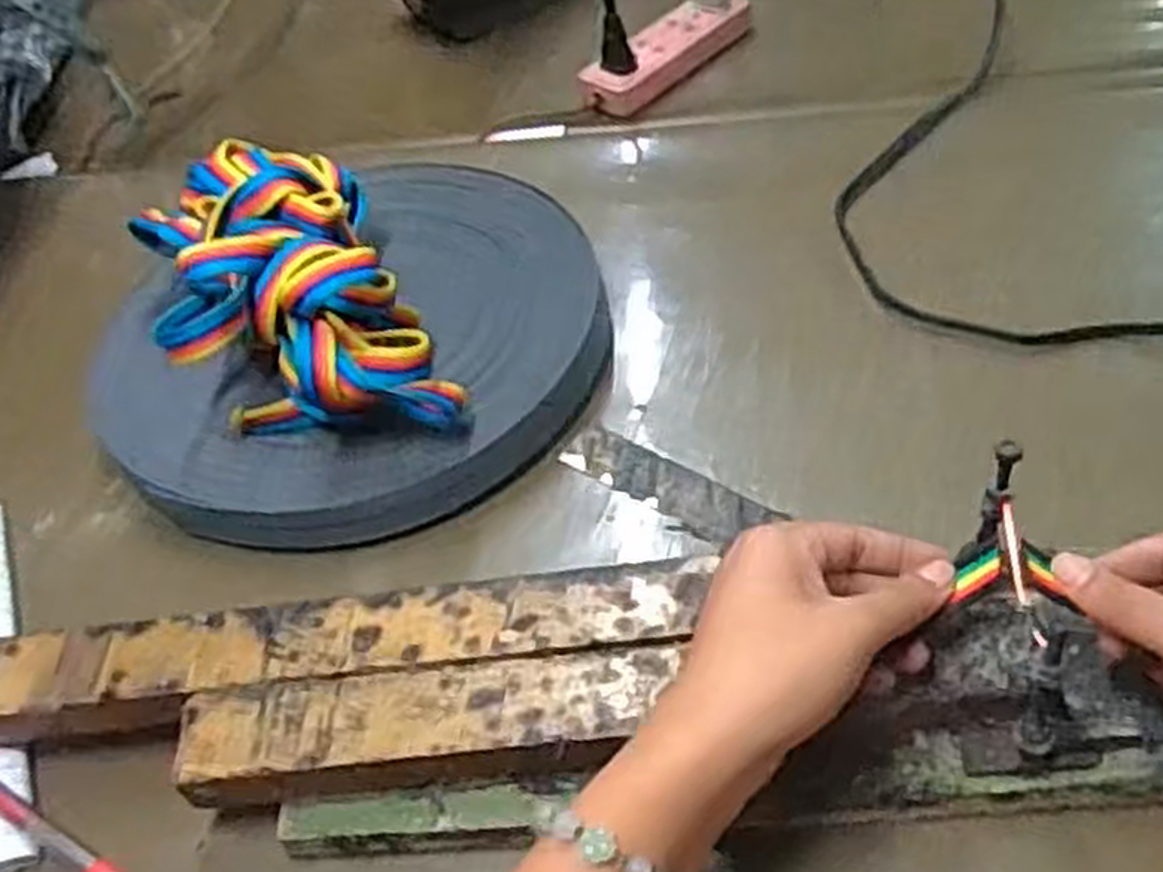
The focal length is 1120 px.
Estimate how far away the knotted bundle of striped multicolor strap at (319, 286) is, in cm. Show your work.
Endpoints: (131, 221), (465, 426)
Actual span ≈ 18.9 cm
Apparent span = √((465 − 131)² + (426 − 221)²) = 392 px
Depth = focal length × actual span / apparent span = 1120 × 18.9 / 392 = 54.0 cm
